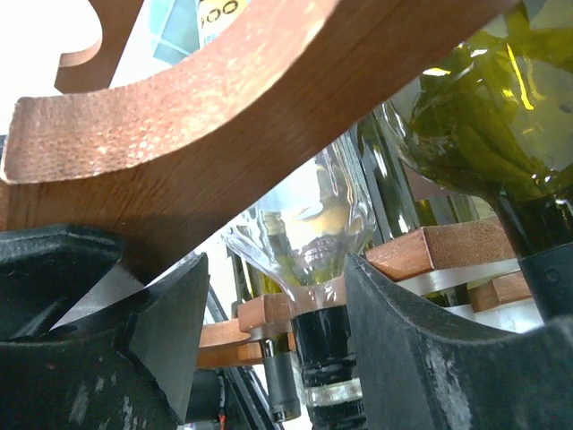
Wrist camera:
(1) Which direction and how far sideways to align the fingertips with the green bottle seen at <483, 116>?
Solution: Right 5.7 cm
